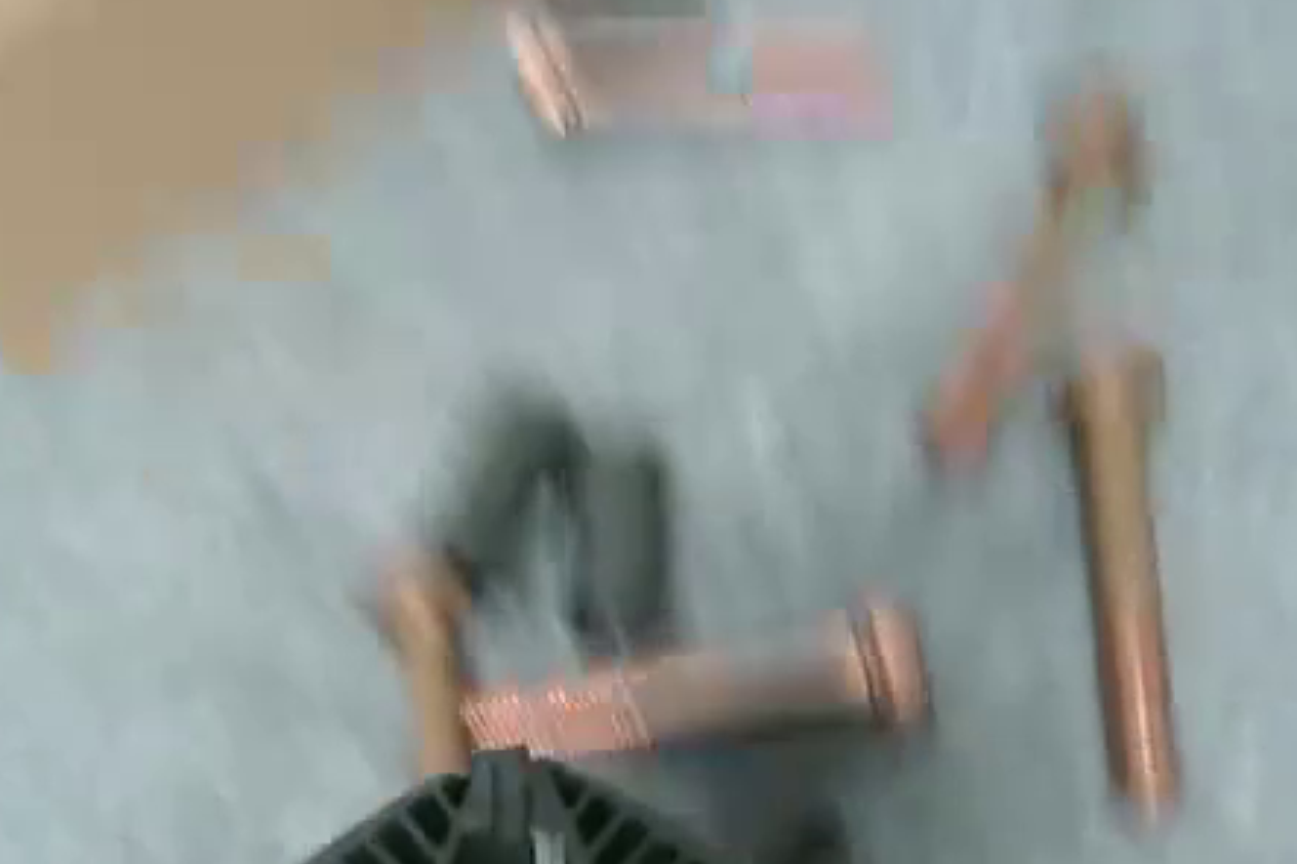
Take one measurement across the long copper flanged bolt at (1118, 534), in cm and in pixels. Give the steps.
Physical size ≈ 7.4 cm
Edges: (1110, 350), (1130, 804)
Size in the image = √((1130 − 1110)² + (804 − 350)²) = 454 px
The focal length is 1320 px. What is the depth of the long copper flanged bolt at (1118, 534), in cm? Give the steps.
Depth = focal length × physical size / size in the image = 1320 × 7.4 / 454 = 21.5 cm
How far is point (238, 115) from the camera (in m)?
0.278
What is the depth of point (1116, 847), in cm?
19.9
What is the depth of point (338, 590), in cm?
24.6
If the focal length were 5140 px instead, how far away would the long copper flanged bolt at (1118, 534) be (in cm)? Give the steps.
Depth = focal length × physical size / size in the image = 5140 × 7.4 / 454 = 83.8 cm
